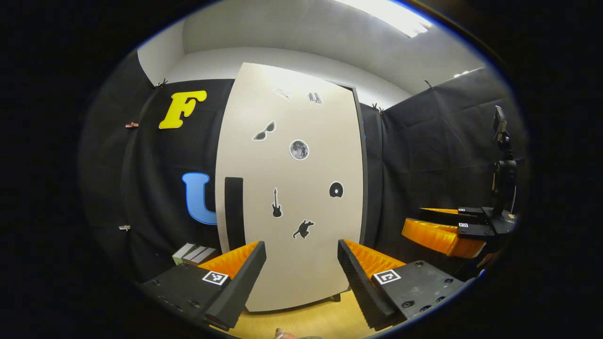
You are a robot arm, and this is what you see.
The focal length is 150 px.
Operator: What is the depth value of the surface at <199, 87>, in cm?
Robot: 61.1 centimetres.
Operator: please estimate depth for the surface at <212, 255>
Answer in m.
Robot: 0.423 metres.
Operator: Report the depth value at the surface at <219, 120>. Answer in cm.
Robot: 64.6 centimetres.
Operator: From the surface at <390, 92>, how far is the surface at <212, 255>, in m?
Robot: 2.096 metres.
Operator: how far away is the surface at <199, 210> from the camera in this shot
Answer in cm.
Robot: 60.1 centimetres.
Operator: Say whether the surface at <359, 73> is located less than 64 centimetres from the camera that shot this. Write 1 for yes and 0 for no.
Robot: 0
